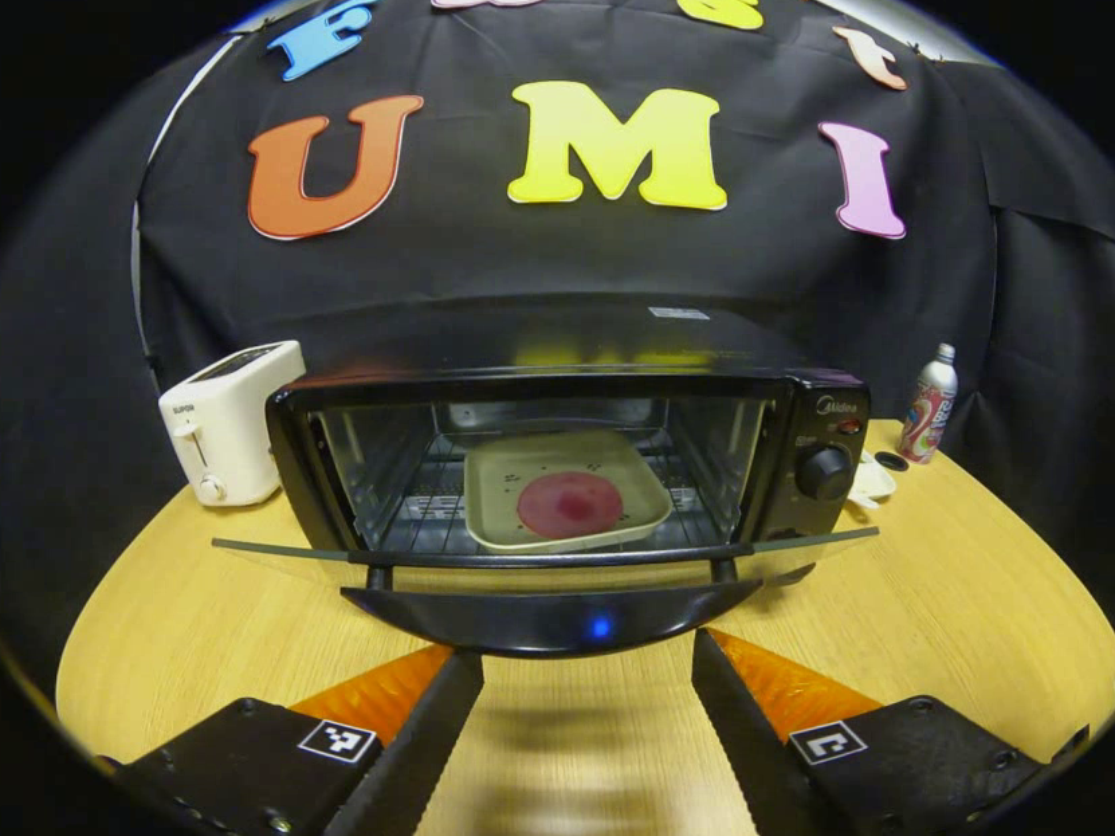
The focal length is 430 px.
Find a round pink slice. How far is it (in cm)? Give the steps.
Location: (569, 501)
Endpoints: (517, 511), (620, 497)
Apparent size = sqrt((620 - 517)^2 + (511 - 497)^2) = 104 px
Real size ≈ 7.0 cm
Depth = focal length * real size / apparent size = 430 * 7.0 / 104 = 28.9 cm
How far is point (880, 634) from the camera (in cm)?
23.7
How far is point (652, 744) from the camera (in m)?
0.182
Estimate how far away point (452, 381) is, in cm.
17.6
